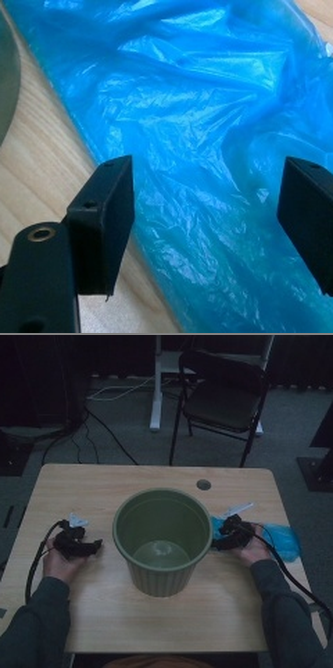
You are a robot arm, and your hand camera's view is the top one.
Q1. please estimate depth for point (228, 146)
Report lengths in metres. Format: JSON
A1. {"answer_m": 0.120}

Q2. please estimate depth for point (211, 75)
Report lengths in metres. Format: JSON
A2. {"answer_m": 0.121}

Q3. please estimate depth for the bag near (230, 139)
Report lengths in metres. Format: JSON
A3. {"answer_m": 0.115}

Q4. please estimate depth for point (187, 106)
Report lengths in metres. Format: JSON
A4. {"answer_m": 0.114}

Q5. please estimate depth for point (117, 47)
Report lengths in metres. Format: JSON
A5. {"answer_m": 0.134}

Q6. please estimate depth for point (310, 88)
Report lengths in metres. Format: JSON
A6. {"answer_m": 0.130}

